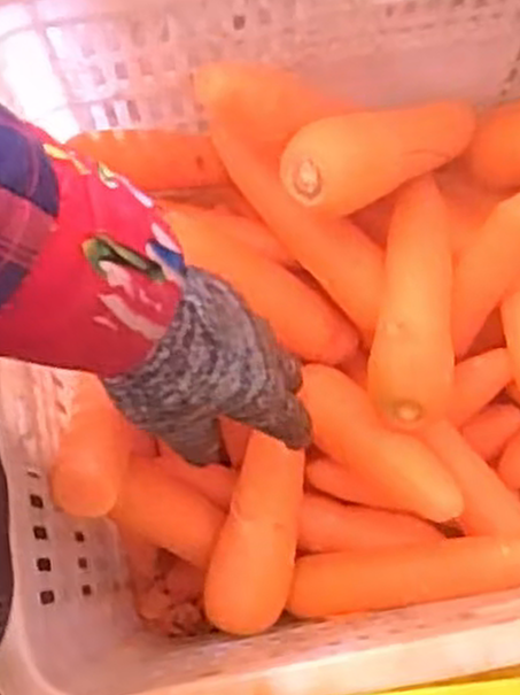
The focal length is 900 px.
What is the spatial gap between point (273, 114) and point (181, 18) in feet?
0.229

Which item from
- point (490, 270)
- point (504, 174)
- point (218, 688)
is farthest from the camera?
point (504, 174)

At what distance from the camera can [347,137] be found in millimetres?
510

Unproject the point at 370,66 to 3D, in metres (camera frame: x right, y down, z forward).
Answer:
(0.070, -0.177, 0.572)

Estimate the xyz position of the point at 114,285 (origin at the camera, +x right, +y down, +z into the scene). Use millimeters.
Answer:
(-55, -23, 348)

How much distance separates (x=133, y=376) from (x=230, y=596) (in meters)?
0.190

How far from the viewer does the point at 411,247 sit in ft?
1.739

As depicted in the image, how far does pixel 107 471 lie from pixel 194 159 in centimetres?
23.3

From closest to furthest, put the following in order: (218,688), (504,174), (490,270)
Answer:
(218,688)
(490,270)
(504,174)

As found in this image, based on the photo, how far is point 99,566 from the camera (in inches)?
21.53

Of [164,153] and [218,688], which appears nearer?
[218,688]

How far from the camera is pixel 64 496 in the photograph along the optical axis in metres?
0.456

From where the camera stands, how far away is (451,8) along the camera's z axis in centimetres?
53.9

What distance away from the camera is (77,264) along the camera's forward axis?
13.16 inches

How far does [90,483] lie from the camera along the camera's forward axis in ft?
1.491

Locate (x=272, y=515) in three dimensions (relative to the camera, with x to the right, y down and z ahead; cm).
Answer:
(0.8, 9.8, 52.6)

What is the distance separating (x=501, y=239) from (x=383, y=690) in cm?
26.5

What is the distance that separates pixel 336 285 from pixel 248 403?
161 mm

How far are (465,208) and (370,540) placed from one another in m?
0.228

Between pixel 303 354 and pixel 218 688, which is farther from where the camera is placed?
pixel 303 354

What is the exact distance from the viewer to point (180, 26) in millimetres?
499

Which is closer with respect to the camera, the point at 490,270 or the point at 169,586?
the point at 490,270

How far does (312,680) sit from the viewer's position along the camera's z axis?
1.208 feet
